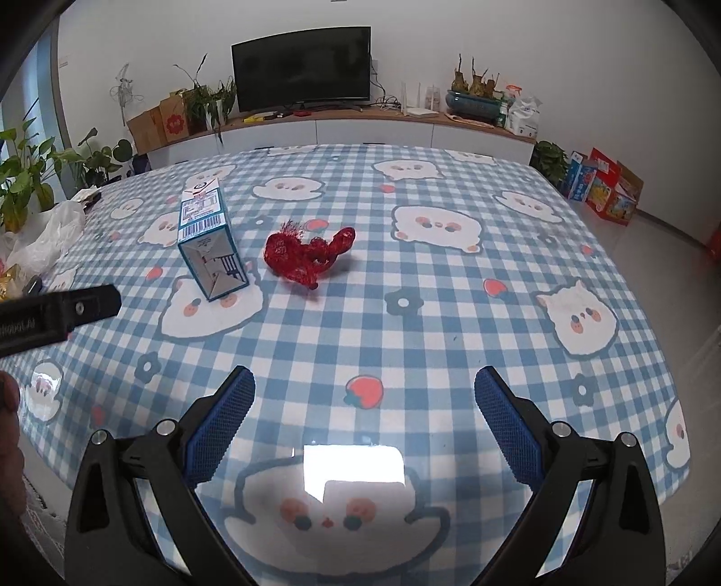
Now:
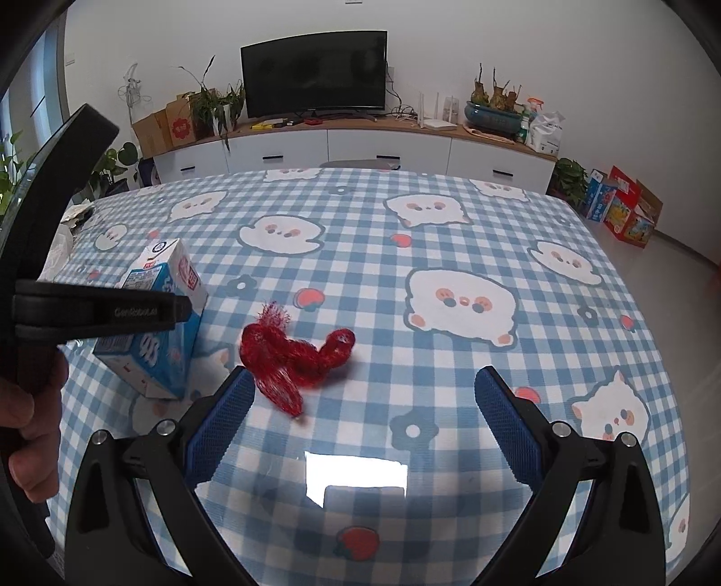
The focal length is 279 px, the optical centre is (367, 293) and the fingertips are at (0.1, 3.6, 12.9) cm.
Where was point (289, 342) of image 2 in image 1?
[303, 245]
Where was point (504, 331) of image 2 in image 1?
[472, 244]
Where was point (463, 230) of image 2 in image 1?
[437, 182]
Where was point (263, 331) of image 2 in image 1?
[283, 238]
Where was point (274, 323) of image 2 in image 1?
[292, 233]
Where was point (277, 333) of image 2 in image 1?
[295, 239]
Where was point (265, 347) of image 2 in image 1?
[285, 249]
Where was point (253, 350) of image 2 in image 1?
[276, 252]
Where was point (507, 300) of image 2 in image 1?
[474, 225]
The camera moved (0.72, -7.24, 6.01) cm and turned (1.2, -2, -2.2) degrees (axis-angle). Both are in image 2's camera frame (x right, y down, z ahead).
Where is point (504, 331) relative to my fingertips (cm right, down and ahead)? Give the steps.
Same point in image 1: (472, 244)
Lens distortion: too large to triangulate
Depth: about 20.7 cm
Right of the camera: about 11.2 cm
Down from the camera: about 3.1 cm
Offset = (right, down, depth) - fingertips = (11.2, 3.1, 20.7) - (0.1, 3.6, 12.9) = (11.1, -0.5, 7.8) cm
Between the fingers? no
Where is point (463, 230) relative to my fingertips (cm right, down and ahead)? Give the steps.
Same point in image 1: (437, 182)
Lens distortion: too large to triangulate
Depth: about 30.4 cm
Right of the camera: about 11.1 cm
Down from the camera: about -7.3 cm
Offset = (right, down, depth) - fingertips = (11.1, -7.3, 30.4) - (0.1, 3.6, 12.9) = (11.0, -10.9, 17.5) cm
Between the fingers? no
